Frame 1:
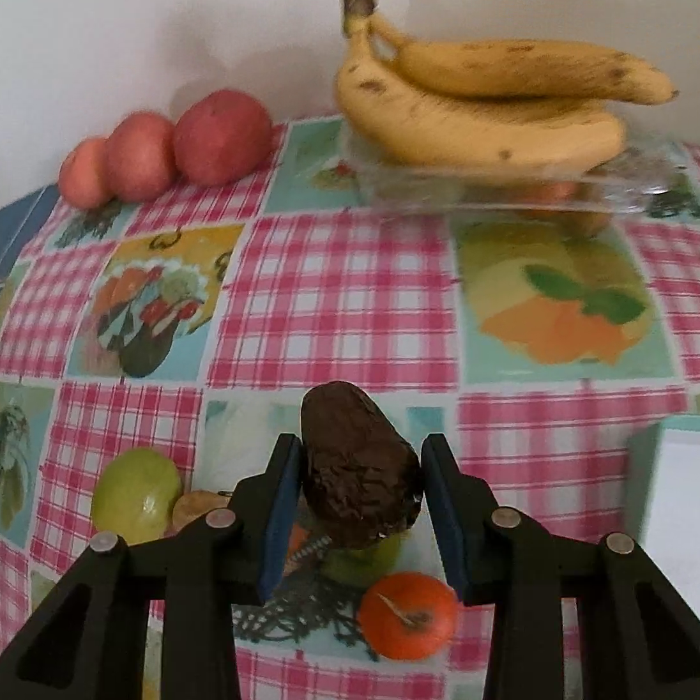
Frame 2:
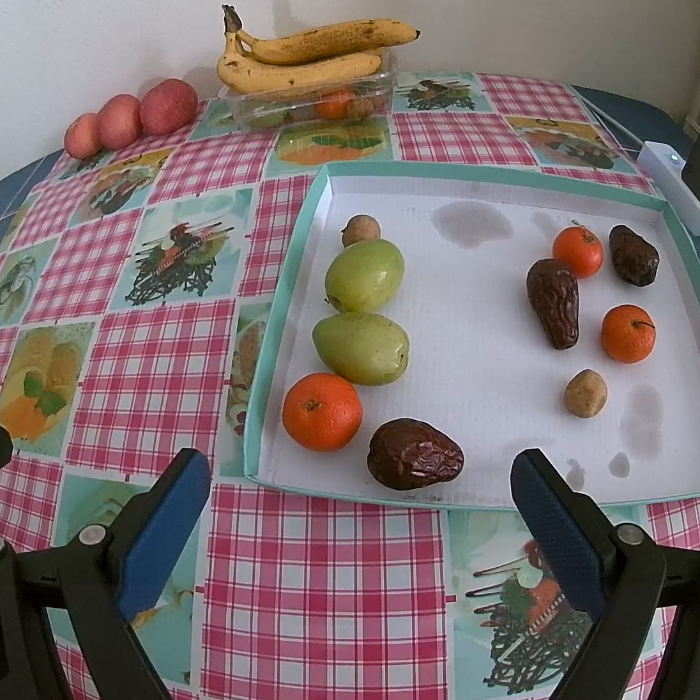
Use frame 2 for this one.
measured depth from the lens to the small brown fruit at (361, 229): 10 inches.
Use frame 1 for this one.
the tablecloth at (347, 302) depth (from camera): 8 inches.
